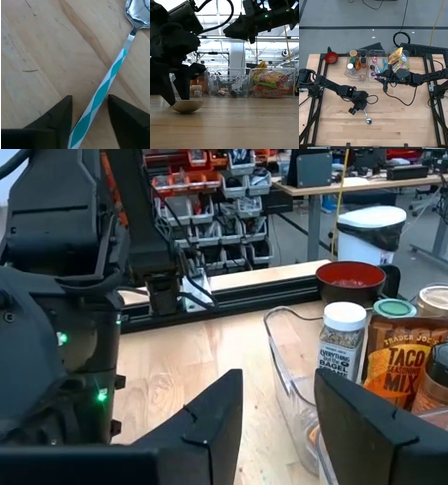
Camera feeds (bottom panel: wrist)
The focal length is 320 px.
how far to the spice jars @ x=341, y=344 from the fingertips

251 millimetres

